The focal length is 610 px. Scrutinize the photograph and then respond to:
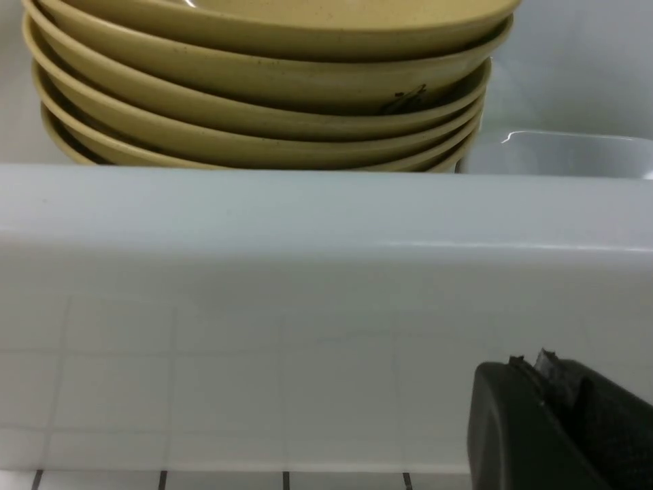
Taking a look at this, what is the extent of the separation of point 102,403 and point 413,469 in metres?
0.10

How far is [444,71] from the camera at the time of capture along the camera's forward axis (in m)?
0.21

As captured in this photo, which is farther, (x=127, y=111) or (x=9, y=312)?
(x=127, y=111)

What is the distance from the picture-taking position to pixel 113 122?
21.1 cm

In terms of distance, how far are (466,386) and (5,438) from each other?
0.452 feet

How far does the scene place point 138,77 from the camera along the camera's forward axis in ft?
0.64

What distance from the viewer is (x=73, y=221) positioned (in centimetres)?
11.0

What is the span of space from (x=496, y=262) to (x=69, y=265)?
0.259 feet

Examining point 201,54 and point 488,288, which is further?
point 201,54

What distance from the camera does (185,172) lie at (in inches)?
4.86

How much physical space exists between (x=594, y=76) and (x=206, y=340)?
378 millimetres

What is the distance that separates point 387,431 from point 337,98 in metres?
0.11

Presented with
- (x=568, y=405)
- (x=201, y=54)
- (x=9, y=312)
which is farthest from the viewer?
(x=201, y=54)

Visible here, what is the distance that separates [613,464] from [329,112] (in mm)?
146

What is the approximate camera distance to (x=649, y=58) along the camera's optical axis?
0.37m

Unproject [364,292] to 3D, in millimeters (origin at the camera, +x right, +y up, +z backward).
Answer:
(7, -9, -121)

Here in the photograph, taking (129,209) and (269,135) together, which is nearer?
(129,209)

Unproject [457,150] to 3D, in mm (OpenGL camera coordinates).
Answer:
(52, 38, -249)

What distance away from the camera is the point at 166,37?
190mm

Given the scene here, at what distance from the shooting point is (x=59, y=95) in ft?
0.74

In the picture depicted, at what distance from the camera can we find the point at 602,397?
101 mm

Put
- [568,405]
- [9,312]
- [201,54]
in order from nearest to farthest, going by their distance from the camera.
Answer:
[568,405], [9,312], [201,54]

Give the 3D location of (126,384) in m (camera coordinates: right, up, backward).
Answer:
(-0.054, -0.037, -0.162)
